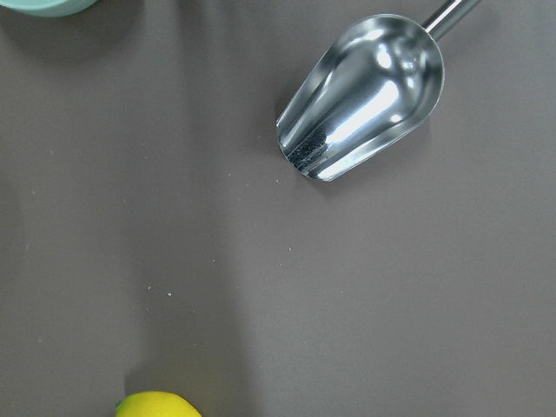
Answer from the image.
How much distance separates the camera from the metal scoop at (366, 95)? 34 centimetres
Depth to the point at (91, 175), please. 37 centimetres
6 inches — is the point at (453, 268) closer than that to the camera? nope
